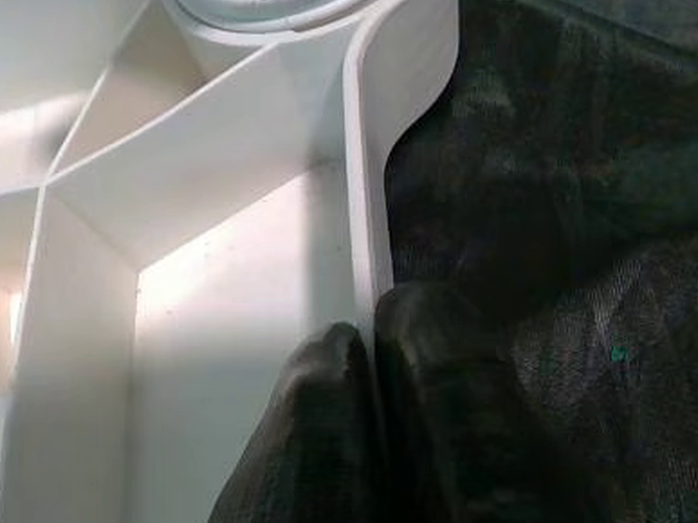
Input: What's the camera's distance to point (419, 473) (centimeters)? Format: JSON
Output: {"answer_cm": 6.6}
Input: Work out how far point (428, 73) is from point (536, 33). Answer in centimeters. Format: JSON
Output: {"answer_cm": 3.0}
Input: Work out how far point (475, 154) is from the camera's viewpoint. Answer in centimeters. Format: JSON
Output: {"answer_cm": 14.2}
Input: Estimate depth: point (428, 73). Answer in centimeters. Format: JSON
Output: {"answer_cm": 13.3}
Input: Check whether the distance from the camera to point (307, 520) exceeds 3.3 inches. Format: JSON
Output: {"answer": false}
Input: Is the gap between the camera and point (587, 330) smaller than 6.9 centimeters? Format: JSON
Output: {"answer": false}
